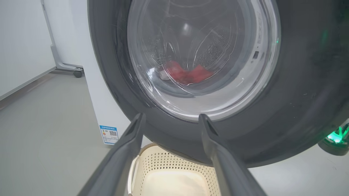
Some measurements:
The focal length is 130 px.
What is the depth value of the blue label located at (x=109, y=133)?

roughly 49.7 cm

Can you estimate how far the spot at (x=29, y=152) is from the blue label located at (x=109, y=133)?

roughly 34.1 cm

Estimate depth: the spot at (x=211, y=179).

roughly 41.1 cm

